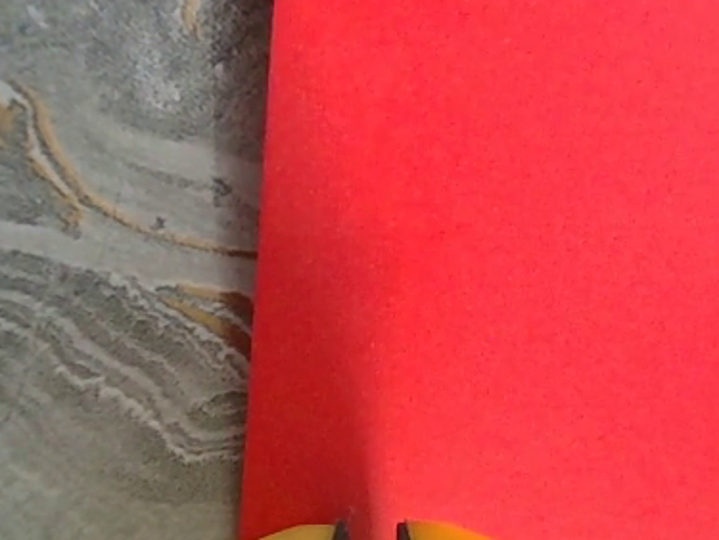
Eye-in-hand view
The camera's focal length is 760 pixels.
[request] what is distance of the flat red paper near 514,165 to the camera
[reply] 9.2 cm
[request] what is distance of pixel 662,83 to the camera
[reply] 10.5 cm
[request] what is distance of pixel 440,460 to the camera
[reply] 9.6 cm
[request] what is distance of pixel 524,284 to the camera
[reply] 9.8 cm
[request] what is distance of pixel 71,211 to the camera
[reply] 6.6 cm
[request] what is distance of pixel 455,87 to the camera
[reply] 8.5 cm
